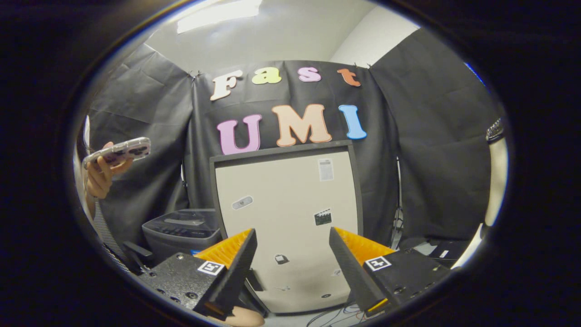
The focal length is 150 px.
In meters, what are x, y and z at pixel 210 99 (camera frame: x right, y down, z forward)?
(-0.617, -0.598, 0.872)

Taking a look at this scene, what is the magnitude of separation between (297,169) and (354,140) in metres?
0.73

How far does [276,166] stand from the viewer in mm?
354

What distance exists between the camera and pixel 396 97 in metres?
0.91

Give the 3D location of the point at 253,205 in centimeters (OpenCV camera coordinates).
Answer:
(-9.7, 10.0, 33.9)

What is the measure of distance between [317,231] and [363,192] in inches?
26.80

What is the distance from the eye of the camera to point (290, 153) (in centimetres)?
36.0

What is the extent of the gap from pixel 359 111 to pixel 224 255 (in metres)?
1.17

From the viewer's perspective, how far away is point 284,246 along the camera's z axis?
33.6cm

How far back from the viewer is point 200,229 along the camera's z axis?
40.2 cm

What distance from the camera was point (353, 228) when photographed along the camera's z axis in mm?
366

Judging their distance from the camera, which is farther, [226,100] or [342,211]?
[226,100]

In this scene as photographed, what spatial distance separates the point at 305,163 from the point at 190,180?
81.9cm

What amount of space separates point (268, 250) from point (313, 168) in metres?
0.27

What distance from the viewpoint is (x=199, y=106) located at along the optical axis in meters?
0.87

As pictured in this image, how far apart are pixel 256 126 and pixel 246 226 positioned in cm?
72.1

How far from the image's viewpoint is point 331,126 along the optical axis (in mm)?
900

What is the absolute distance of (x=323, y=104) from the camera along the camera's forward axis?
0.91 metres

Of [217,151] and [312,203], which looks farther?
[217,151]

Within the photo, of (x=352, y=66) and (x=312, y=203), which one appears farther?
(x=352, y=66)

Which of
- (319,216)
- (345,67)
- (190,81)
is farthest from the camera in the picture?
(345,67)

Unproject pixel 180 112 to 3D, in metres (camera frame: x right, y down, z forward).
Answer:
(-0.799, -0.461, 0.755)

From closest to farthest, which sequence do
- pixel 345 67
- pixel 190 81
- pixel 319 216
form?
pixel 319 216 < pixel 190 81 < pixel 345 67
